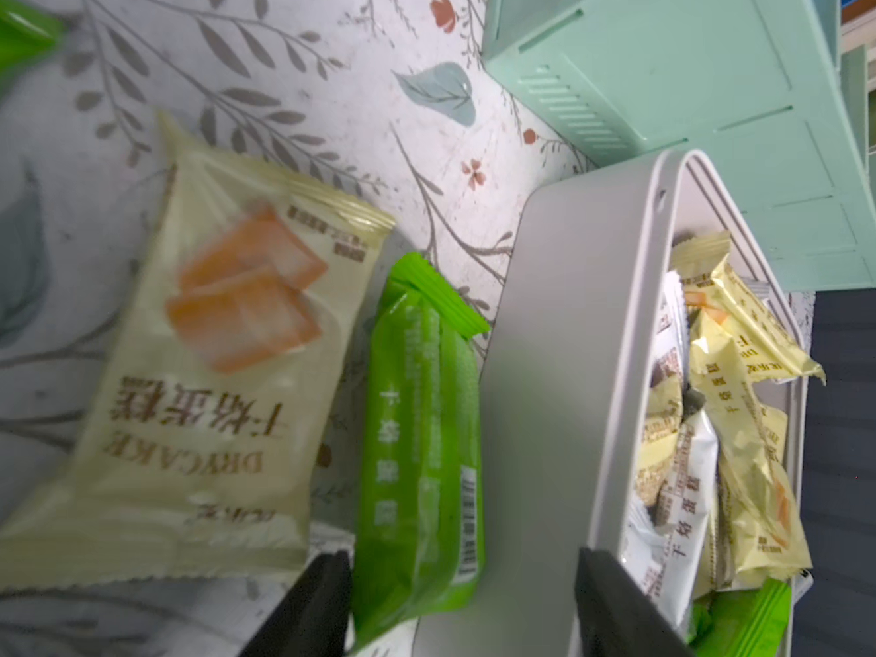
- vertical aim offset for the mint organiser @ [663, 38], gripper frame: Up 10.0 cm.
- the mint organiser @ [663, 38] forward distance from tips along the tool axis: 9.4 cm.
